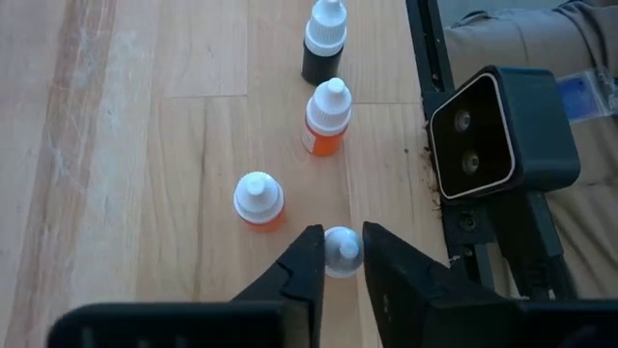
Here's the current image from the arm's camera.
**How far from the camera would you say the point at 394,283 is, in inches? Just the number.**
3.0

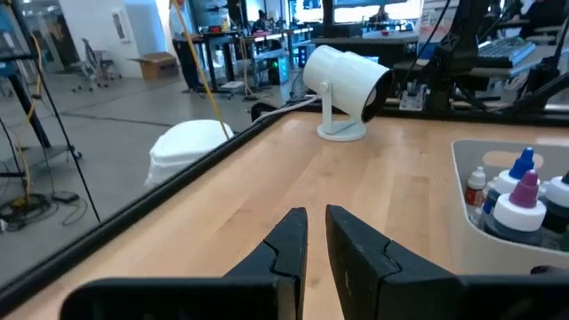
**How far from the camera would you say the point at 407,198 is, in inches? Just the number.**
15.8

